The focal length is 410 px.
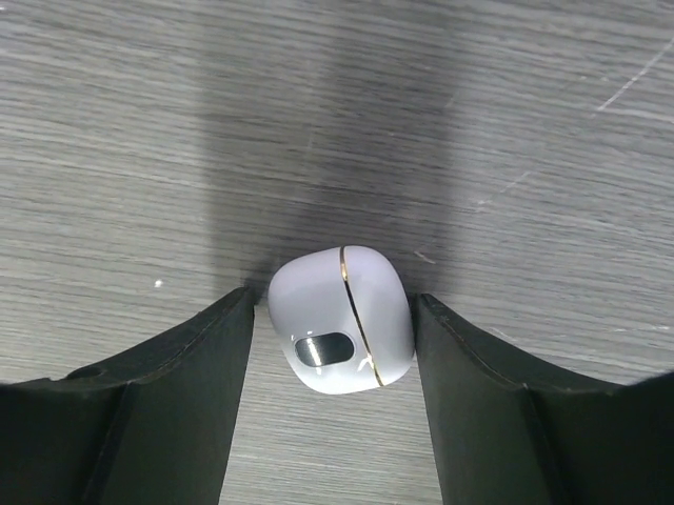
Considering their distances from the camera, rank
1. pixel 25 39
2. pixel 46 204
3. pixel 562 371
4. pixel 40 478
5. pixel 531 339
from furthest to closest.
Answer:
pixel 531 339 > pixel 46 204 > pixel 25 39 > pixel 562 371 > pixel 40 478

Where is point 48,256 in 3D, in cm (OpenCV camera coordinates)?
(-10.2, 0.1, 14.3)

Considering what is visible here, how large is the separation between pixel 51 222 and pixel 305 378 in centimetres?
10.1

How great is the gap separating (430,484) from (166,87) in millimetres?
201

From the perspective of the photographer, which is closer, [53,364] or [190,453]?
[190,453]

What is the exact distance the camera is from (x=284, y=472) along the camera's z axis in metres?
0.195

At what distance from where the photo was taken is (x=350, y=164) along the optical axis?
5.01 inches

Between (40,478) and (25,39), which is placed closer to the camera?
(40,478)

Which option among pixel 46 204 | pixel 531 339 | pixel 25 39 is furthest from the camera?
pixel 531 339

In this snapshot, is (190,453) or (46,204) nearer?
(190,453)

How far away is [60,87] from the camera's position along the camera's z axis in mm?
118

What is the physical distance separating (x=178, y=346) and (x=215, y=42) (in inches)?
3.20

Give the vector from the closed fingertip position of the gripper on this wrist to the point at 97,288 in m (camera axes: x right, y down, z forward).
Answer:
(-0.085, -0.005, 0.000)

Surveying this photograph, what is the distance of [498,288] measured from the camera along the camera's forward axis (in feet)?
0.481

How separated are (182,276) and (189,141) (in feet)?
0.159

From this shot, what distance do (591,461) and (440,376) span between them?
0.059 metres

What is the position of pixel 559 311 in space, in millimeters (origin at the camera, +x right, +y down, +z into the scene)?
(81, 22, 151)

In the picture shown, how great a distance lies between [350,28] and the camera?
11.0 centimetres

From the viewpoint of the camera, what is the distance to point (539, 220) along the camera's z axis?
134mm

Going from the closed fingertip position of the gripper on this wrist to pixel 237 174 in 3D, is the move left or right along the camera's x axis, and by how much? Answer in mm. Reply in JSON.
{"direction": "left", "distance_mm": 29}

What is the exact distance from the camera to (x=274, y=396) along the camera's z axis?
0.172m

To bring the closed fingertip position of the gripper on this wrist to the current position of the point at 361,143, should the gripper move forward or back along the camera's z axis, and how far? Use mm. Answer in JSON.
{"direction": "back", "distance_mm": 25}

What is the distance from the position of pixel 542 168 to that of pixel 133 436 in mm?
127

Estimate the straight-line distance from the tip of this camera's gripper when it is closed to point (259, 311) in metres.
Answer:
0.027

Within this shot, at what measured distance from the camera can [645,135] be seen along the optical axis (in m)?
0.122

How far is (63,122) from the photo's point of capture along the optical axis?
4.82 inches

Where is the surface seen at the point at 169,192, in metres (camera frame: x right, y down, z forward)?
(-0.055, -0.019, 0.132)
